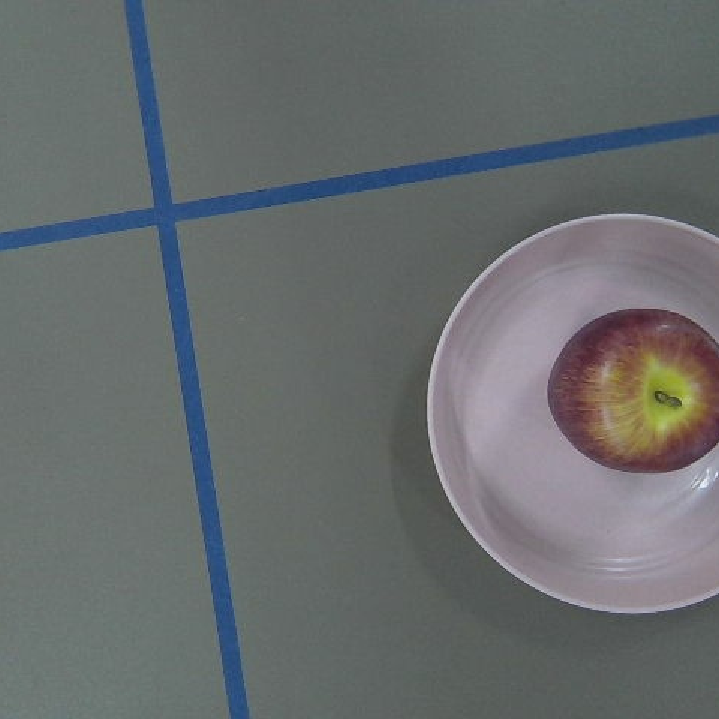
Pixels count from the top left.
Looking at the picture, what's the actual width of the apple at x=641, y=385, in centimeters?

7.6

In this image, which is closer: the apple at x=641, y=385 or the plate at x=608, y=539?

apple

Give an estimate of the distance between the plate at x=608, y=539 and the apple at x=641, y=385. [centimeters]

10.4

